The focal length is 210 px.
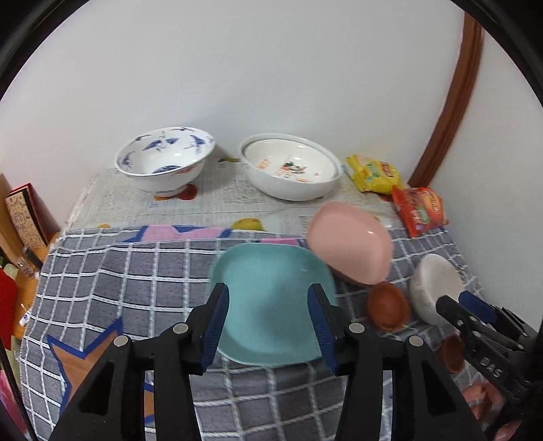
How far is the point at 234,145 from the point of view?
0.432 meters

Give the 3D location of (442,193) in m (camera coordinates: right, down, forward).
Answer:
(0.597, -0.147, 0.519)

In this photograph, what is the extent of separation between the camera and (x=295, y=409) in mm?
161

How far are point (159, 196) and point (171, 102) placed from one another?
199 millimetres

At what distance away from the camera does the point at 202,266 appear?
258 mm

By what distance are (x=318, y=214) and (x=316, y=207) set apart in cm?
4.4

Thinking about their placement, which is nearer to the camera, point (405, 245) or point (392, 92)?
point (405, 245)

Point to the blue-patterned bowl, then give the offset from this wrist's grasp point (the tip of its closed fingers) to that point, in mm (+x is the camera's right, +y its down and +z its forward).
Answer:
(165, 159), offset (-210, -191, 241)

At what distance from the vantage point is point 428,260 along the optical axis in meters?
0.266

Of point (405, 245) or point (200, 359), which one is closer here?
point (200, 359)

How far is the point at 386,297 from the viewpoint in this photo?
9.87 inches

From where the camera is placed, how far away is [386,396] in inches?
6.73

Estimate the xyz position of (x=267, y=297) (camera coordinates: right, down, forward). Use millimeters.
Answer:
(0, 73, 241)

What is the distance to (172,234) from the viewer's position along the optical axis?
273 mm

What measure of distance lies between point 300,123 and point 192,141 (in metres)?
0.241

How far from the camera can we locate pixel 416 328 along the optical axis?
0.237m

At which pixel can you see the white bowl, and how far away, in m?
[290,170], 0.428 m

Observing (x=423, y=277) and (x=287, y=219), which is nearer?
(x=423, y=277)

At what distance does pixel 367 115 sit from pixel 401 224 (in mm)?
288
